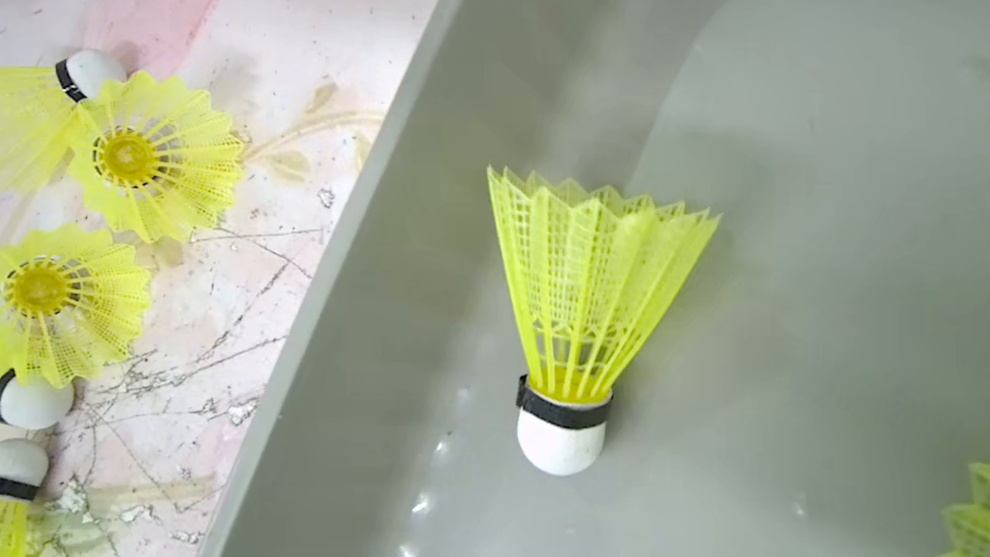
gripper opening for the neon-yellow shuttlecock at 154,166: 2.8 inches
